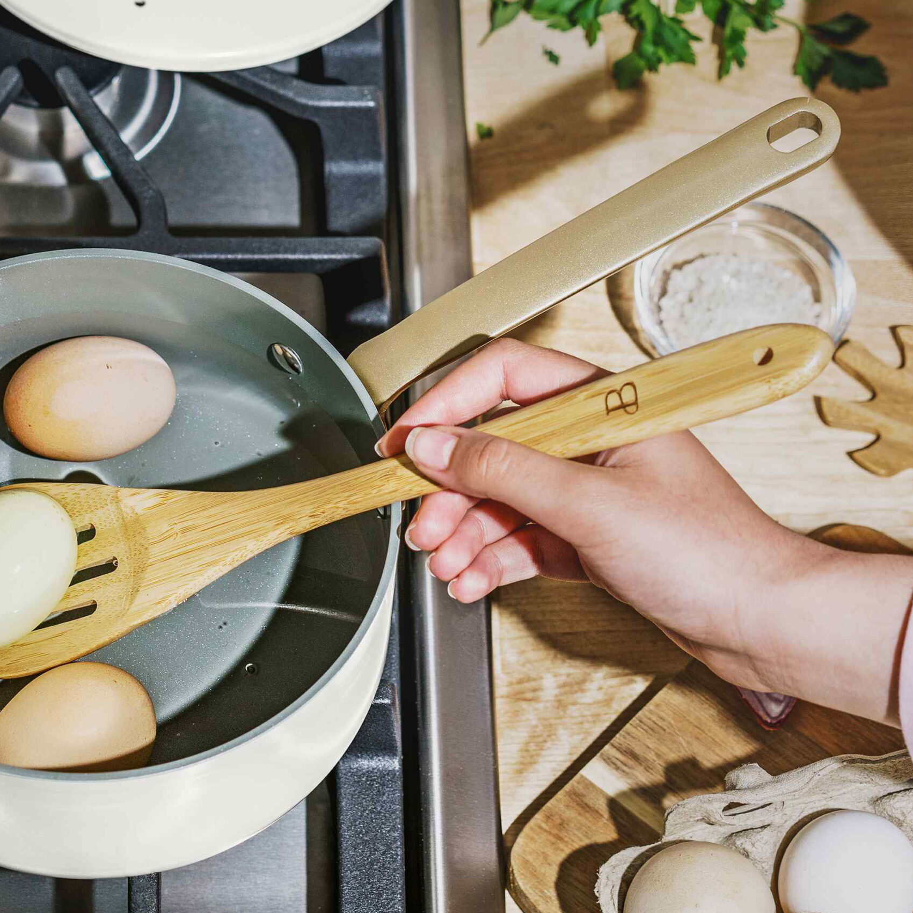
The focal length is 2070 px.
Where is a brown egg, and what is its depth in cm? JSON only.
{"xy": [75, 722], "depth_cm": 64.2}
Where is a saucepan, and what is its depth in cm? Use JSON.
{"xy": [223, 430], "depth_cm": 72.9}
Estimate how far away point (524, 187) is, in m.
0.826
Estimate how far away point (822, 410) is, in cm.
78.0
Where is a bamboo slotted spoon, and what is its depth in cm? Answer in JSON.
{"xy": [245, 524], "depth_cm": 67.0}
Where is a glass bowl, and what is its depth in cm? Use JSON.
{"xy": [747, 241], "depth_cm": 81.9}
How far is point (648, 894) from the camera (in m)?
0.660
